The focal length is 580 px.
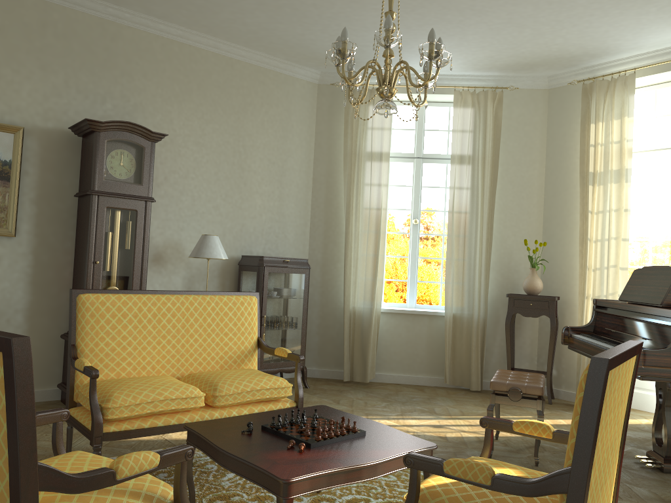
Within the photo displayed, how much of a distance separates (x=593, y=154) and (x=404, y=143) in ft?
7.11

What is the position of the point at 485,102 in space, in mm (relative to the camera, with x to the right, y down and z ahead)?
(1695, -1688, 6579)

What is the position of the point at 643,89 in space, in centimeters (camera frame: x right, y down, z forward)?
(327, -172, 617)

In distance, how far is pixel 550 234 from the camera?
6.57 metres

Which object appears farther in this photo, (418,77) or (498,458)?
(498,458)

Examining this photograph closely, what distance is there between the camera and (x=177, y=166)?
19.2 ft

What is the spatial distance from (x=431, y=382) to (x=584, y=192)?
8.77 feet

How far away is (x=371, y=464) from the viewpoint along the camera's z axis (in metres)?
2.43

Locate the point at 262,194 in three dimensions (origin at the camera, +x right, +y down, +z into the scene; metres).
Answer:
(-0.82, -0.63, 6.49)

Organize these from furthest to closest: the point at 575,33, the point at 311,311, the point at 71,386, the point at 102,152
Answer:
the point at 311,311 > the point at 575,33 > the point at 102,152 > the point at 71,386

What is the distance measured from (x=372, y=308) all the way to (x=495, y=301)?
1.43 metres

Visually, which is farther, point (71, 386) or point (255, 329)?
point (255, 329)

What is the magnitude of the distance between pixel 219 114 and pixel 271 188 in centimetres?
99

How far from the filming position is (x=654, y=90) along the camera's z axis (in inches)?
240

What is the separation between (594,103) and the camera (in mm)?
6082

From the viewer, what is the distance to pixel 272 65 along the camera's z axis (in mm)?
6505

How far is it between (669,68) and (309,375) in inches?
196

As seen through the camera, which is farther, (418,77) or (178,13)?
(178,13)

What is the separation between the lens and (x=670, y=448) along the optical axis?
13.3ft

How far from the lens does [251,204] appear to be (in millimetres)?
6405

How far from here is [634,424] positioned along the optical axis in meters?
5.40

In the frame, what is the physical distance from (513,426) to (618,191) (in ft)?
14.0

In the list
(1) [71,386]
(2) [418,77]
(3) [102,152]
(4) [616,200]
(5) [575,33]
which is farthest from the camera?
(4) [616,200]
